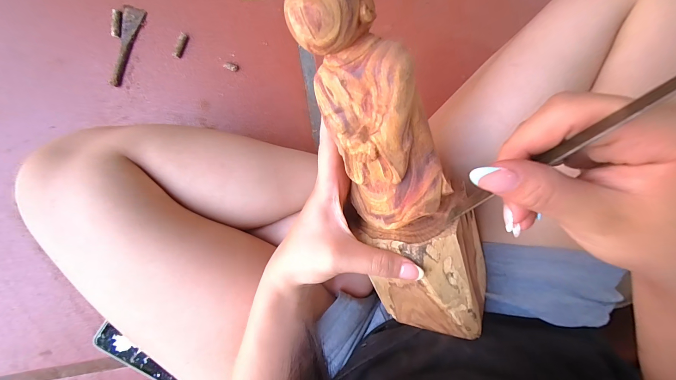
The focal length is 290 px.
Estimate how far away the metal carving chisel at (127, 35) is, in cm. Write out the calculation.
Endpoints: (139, 8), (110, 84)
Physical size: about 10.4 cm
Apparent size = sqrt((139 - 110)^2 + (84 - 8)^2) = 81 px
Depth = focal length * physical size / apparent size = 290 * 10.4 / 81 = 37.2 cm
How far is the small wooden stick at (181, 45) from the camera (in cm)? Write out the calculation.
Endpoints: (185, 32), (176, 58)
Physical size: about 3.4 cm
Apparent size = sqrt((185 - 176)^2 + (58 - 32)^2) = 28 px
Depth = focal length * physical size / apparent size = 290 * 3.4 / 28 = 35.2 cm
